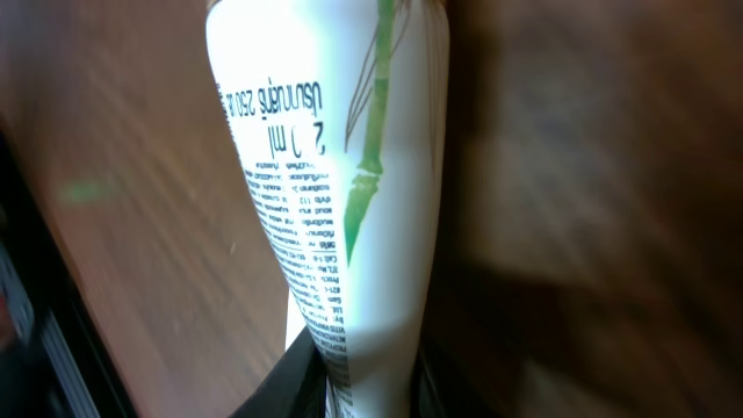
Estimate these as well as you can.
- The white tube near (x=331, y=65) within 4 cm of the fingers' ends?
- No.
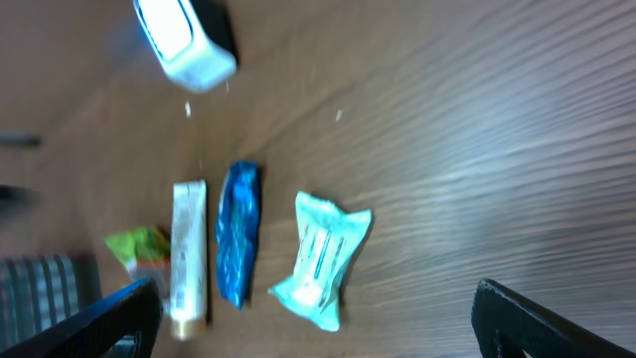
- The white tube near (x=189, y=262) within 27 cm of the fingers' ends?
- No.
